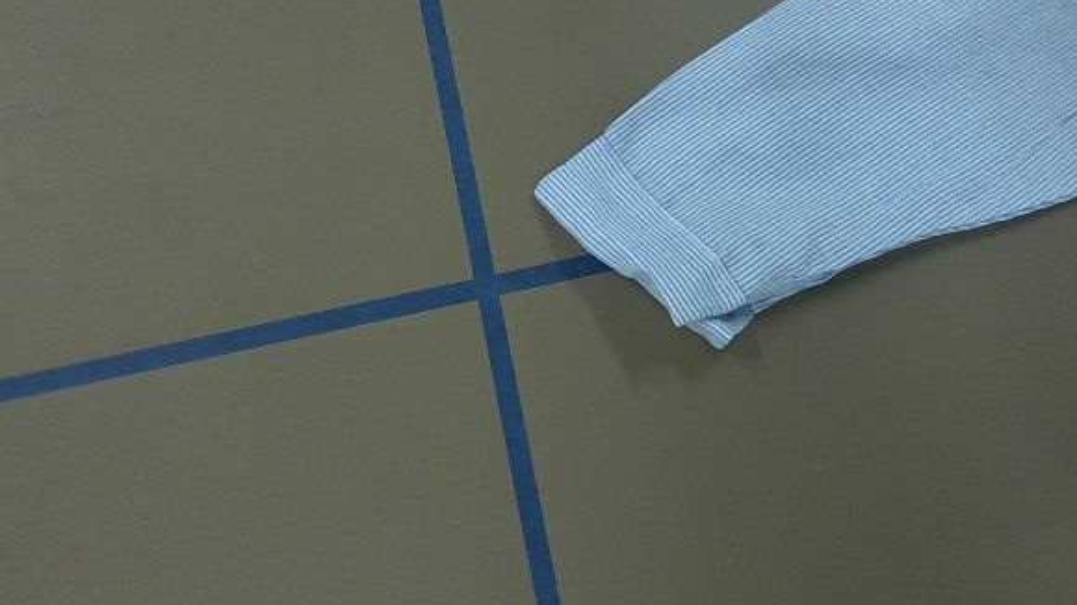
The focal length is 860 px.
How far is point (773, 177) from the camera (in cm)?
41.5
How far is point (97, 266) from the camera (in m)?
0.389
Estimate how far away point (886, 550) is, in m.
0.382
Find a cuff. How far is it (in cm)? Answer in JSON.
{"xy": [591, 195], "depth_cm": 40.5}
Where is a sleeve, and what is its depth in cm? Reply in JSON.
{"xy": [985, 69], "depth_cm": 43.8}
